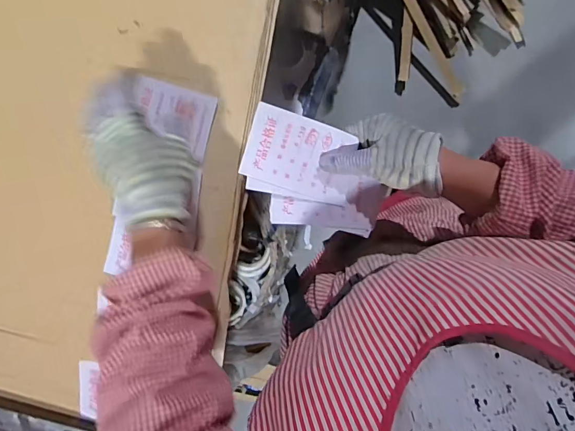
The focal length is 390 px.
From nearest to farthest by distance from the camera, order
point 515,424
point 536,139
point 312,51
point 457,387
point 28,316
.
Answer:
point 515,424, point 457,387, point 28,316, point 312,51, point 536,139

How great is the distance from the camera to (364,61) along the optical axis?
1363 millimetres

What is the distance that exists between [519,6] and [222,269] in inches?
48.18

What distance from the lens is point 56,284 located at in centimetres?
75.3

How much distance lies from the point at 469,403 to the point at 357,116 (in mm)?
1321

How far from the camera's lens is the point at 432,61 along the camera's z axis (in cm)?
126.3

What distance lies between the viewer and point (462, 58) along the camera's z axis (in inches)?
50.88

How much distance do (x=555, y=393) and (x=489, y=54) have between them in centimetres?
136.1

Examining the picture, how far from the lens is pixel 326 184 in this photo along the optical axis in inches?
16.54

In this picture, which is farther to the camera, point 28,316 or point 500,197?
point 28,316

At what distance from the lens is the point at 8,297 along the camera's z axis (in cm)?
68.1

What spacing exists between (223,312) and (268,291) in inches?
14.67

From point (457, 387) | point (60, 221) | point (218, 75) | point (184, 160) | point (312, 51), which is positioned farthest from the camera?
point (312, 51)

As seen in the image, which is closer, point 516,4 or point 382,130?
point 382,130

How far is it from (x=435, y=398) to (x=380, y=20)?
4.223ft

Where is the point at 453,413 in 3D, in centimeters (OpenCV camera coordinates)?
(9.5, 11.3, 22.5)

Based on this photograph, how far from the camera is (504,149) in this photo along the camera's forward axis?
372 mm

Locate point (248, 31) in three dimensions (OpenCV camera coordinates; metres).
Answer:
(-0.044, -0.208, 0.448)

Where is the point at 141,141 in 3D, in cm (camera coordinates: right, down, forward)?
(-12.7, -6.4, 34.5)

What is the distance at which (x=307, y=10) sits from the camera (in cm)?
88.9

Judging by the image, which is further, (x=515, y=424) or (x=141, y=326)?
(x=141, y=326)

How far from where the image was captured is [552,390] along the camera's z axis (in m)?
0.213

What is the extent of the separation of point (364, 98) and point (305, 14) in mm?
560
